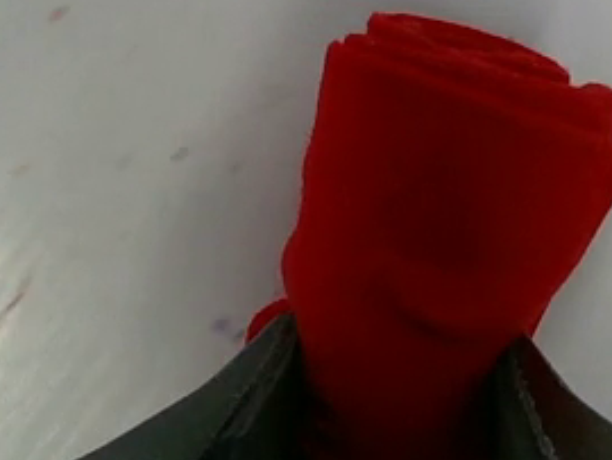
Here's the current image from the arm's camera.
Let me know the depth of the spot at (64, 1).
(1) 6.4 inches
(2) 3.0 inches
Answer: (1)
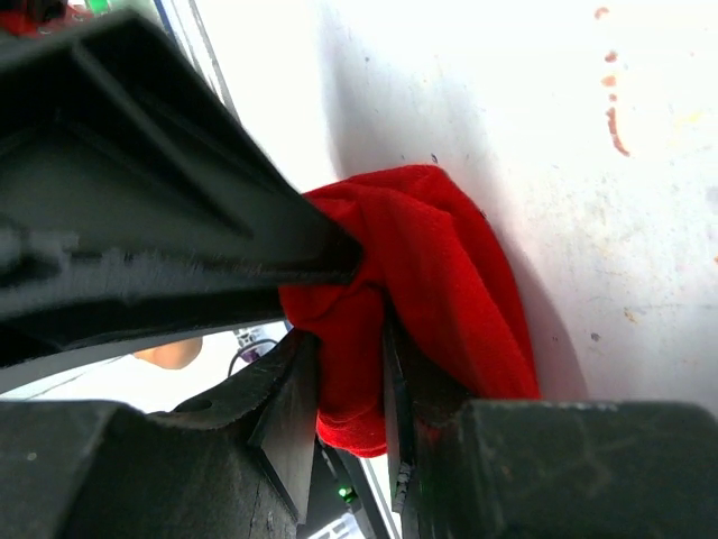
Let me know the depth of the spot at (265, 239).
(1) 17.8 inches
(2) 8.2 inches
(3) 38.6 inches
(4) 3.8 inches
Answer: (4)
